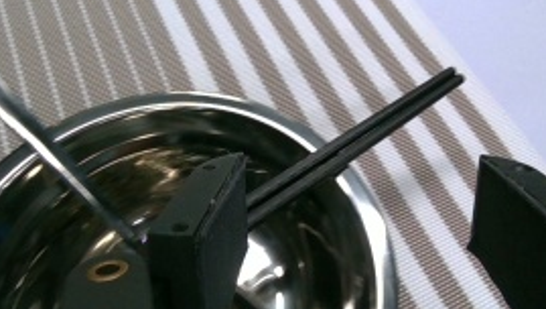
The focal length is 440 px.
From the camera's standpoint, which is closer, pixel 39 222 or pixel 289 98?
pixel 39 222

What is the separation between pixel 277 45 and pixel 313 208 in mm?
121

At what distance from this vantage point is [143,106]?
0.545 feet

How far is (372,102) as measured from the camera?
0.23m

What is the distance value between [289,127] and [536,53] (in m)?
0.19

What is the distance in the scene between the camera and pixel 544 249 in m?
0.07

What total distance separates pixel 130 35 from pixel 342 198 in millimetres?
165

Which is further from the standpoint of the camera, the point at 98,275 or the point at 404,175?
the point at 404,175

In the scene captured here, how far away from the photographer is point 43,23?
25.5 cm

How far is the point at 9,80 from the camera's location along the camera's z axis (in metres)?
0.23

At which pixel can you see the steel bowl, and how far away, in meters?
(354,224), 0.147 meters

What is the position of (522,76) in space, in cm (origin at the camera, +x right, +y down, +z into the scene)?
(15.0, -4.7, 24.9)

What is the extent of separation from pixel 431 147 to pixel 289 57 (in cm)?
9.2

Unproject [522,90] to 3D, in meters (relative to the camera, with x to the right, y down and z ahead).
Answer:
(0.146, -0.038, 0.243)

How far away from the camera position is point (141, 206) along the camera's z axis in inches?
7.26

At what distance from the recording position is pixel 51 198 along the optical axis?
16.1 cm

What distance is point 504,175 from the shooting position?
0.278 ft

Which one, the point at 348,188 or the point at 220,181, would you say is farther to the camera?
the point at 348,188
